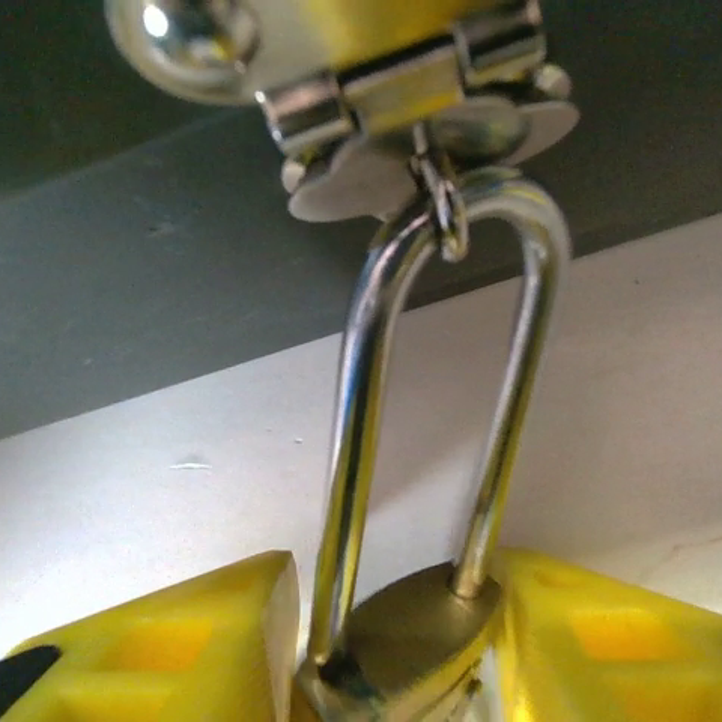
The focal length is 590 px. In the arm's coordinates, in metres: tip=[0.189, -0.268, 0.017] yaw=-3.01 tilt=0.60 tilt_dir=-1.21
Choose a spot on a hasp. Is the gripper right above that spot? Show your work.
Hasp: pixel (411, 91)
Spot straight below the gripper: (391, 580)
Offset right in the image ≈ 0.011 m
Offset up in the image ≈ 0.047 m
Image right, in the arm's axes = (cos(yaw), sin(yaw)) = (cos(-3.01), sin(-3.01)) = (-0.991, -0.131)
Image up, in the arm's axes = (-sin(yaw), cos(yaw)) = (0.131, -0.991)
Move = offset right × image right + offset up × image up = 0.011 × (-0.991, -0.131) + 0.047 × (0.131, -0.991) = (-0.005, -0.048) m
New position = tip + move = (0.189, -0.268) + (-0.005, -0.048) = (0.184, -0.316) m
Length of the move = √((-0.005)² + (-0.048)²) = 0.048 m
Lined up (within 0.02 m)? 0.048 ≥ 0.02, so no
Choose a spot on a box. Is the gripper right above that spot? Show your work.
Box: pixel (50, 331)
Spot straight below the gripper: (391, 580)
Offset right in the image ≈ -0.041 m
Offset up in the image ≈ 0.037 m
Image right, in the arm's axes = (cos(yaw), sin(yaw)) = (cos(-3.01), sin(-3.01)) = (-0.991, -0.131)
Image up, in the arm's axes = (-sin(yaw), cos(yaw)) = (0.131, -0.991)
Move = offset right × image right + offset up × image up = -0.041 × (-0.991, -0.131) + 0.037 × (0.131, -0.991) = (0.045, -0.031) m
New position = tip + move = (0.189, -0.268) + (0.045, -0.031) = (0.234, -0.299) m
Length of the move = √(0.045² + (-0.031)²) = 0.055 m
Lined up (within 0.02 m)? 0.055 ≥ 0.02, so no
